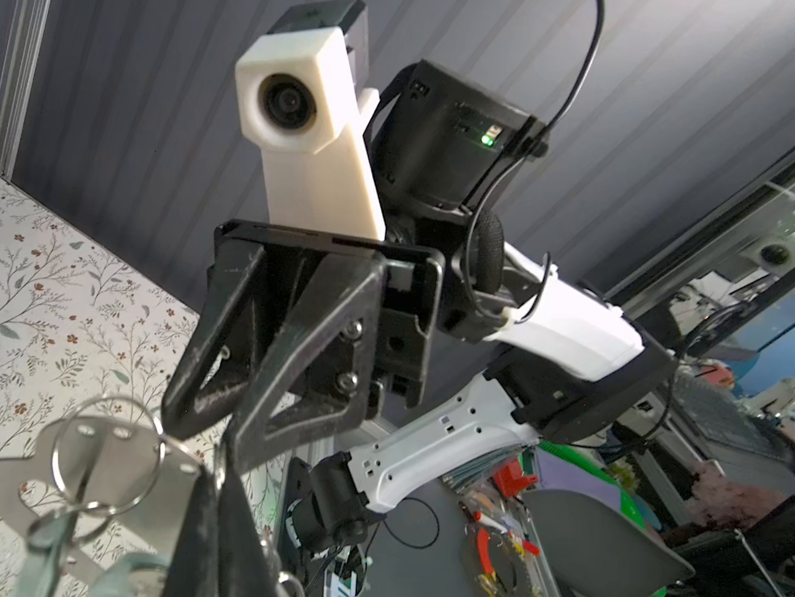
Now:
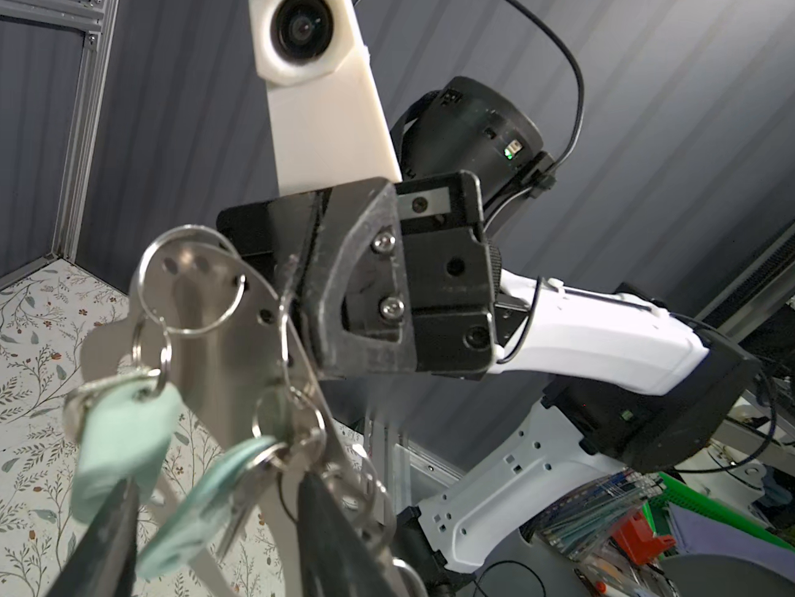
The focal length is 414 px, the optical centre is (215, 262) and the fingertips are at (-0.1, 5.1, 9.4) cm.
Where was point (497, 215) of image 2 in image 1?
[491, 193]
